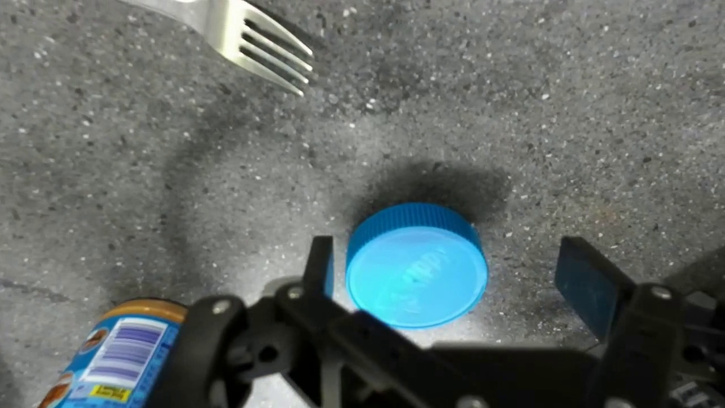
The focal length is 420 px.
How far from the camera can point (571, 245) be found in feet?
0.49

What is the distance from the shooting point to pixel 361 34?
0.16 m

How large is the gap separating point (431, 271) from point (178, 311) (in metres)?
0.15

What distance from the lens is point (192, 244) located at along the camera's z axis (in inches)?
8.62

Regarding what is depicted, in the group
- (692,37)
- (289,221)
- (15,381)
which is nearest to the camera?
(692,37)

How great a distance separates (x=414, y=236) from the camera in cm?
18.5

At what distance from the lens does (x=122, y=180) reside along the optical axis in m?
0.20

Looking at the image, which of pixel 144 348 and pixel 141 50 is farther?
pixel 144 348

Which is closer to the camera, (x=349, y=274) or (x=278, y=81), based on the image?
(x=278, y=81)

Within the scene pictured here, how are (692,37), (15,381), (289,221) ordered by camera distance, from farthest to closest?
(15,381) > (289,221) > (692,37)

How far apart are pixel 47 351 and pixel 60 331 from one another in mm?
24

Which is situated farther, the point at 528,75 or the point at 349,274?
the point at 349,274

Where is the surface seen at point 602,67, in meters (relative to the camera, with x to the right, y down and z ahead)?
(0.094, -0.055, 0.166)

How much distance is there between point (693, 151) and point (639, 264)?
6.9cm

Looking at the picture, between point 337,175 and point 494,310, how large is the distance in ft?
0.42

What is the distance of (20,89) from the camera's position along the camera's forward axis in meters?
0.17

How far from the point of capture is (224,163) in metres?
0.19

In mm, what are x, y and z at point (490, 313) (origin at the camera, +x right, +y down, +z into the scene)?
(74, 64, 248)

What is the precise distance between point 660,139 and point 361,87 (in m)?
0.13

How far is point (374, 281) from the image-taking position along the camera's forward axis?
0.655 feet

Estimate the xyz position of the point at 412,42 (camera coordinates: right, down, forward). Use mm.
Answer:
(18, -63, 160)

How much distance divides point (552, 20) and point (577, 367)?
0.13 metres

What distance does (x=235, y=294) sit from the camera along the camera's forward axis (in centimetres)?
24.1
